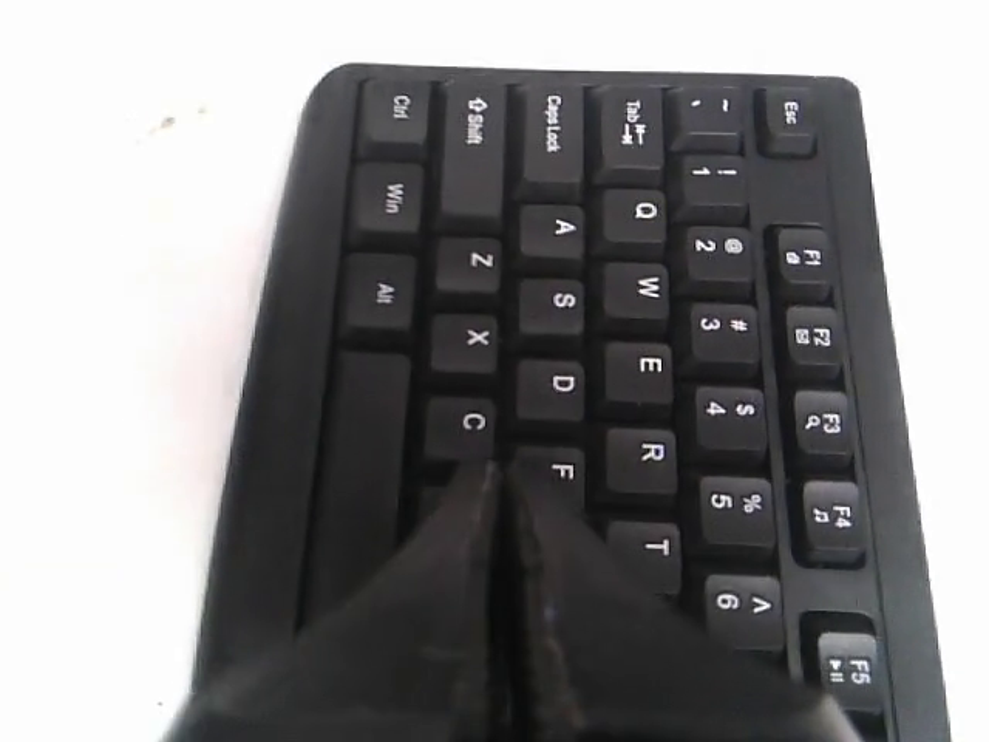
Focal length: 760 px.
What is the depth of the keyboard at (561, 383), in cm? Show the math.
Physical size: about 14.3 cm
Endpoints: (252, 356), (903, 413)
Apparent size = sqrt((903 - 252)^2 + (413 - 356)^2) = 653 px
Depth = focal length * physical size / apparent size = 760 * 14.3 / 653 = 16.6 cm
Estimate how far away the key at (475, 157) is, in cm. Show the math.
Physical size: about 1.5 cm
Endpoints: (440, 155), (504, 159)
Apparent size = sqrt((504 - 440)^2 + (159 - 155)^2) = 64 px
Depth = focal length * physical size / apparent size = 760 * 1.5 / 64 = 17.8 cm
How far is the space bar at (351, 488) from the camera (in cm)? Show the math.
Physical size: about 1.8 cm
Endpoints: (317, 485), (399, 493)
Apparent size = sqrt((399 - 317)^2 + (493 - 485)^2) = 82 px
Depth = focal length * physical size / apparent size = 760 * 1.8 / 82 = 16.7 cm
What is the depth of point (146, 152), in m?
0.204
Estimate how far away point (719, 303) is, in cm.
17.0
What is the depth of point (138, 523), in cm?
17.2
